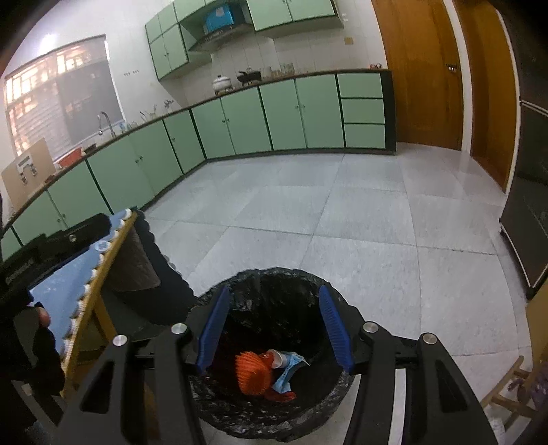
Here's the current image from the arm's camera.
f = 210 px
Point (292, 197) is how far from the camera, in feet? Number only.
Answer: 4.3
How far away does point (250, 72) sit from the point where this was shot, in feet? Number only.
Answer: 5.7
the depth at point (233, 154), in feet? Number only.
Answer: 7.4
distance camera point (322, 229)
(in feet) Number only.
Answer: 3.3
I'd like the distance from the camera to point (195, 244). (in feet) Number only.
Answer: 3.8
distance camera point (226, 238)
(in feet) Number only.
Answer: 3.7
